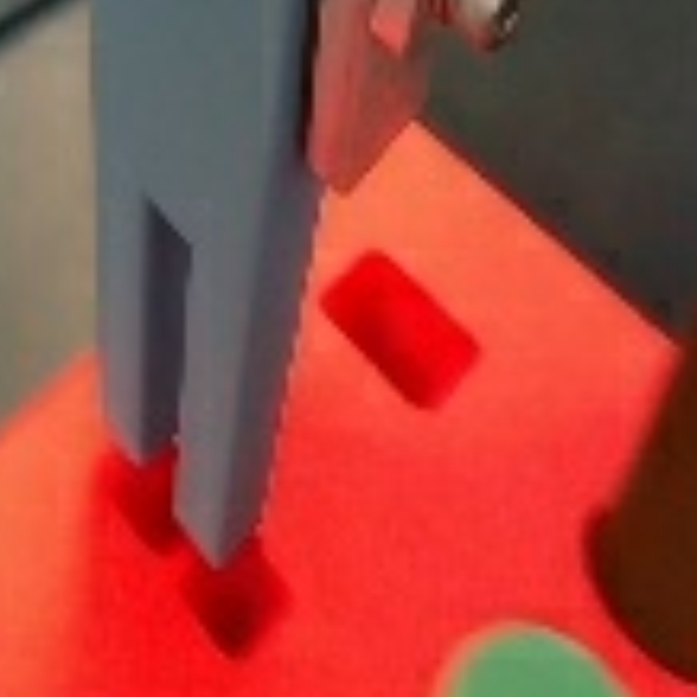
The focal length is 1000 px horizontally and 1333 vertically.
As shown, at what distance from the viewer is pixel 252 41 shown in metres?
0.13

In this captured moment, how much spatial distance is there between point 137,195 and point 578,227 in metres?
0.19

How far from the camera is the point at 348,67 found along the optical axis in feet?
0.40

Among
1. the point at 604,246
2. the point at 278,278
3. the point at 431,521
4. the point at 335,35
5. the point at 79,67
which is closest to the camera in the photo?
the point at 335,35

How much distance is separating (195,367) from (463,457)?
87mm

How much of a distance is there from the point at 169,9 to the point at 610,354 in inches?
6.38

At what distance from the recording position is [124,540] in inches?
8.81

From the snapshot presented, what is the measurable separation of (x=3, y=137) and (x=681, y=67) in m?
0.22

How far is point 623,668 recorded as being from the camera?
226 millimetres

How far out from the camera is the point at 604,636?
0.23 m

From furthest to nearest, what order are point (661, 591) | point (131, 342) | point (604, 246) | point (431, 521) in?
1. point (604, 246)
2. point (431, 521)
3. point (661, 591)
4. point (131, 342)

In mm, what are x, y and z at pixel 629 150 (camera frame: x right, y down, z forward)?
(83, -45, 312)

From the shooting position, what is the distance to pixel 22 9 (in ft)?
1.23

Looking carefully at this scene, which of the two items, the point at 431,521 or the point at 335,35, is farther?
the point at 431,521

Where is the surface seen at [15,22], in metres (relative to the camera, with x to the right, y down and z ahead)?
(-0.132, -0.097, 0.375)

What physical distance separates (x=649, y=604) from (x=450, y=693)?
72 mm

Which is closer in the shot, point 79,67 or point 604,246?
point 604,246

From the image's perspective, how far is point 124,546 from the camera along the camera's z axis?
223 mm

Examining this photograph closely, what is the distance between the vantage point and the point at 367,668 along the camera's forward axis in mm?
219

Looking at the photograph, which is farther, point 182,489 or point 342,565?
point 342,565

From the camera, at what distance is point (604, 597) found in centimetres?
23.3

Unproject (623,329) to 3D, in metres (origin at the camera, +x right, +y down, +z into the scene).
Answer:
(0.069, -0.005, 0.271)

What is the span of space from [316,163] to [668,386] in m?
0.10
